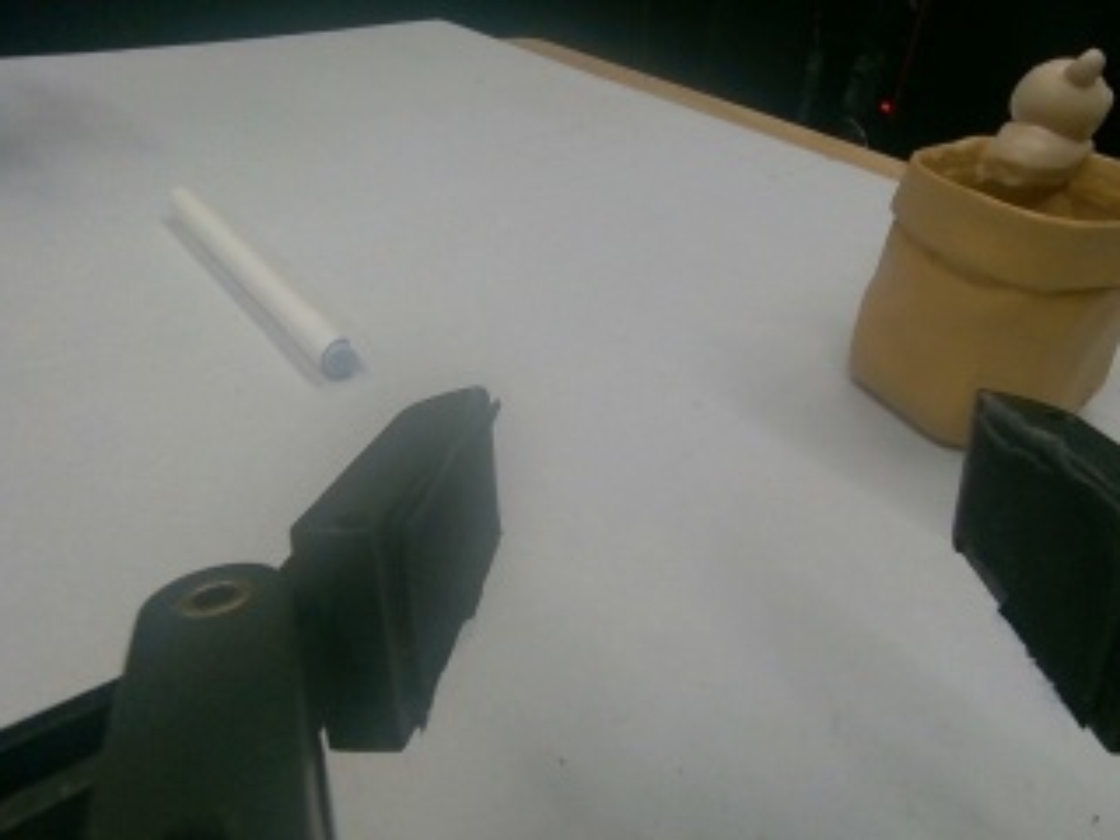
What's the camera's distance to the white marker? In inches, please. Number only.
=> 9.2
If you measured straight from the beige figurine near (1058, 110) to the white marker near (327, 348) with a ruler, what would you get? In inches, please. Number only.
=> 9.1
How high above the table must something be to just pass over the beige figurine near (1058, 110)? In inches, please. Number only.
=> 4.0
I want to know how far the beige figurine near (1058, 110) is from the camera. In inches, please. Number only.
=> 8.8
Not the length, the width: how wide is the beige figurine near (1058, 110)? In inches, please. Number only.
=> 1.0
